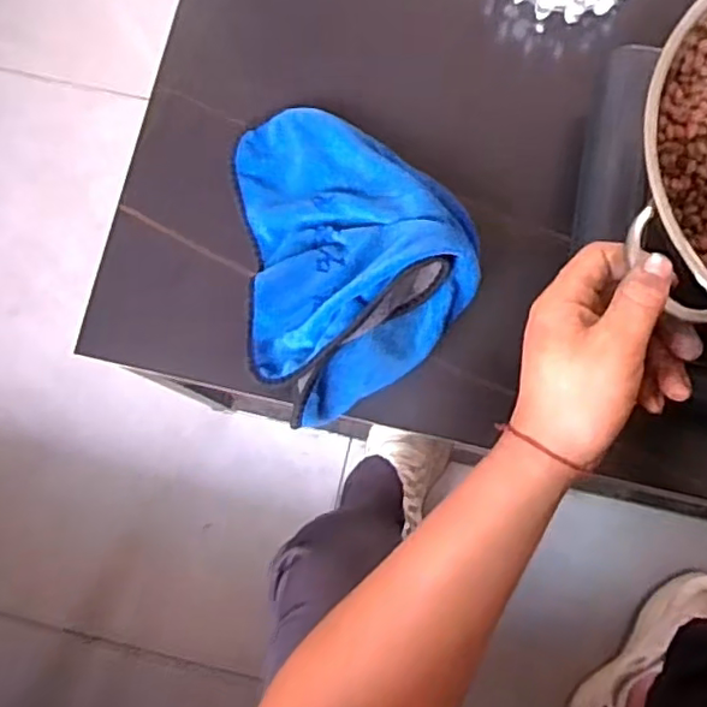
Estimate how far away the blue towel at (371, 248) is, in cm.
54.6
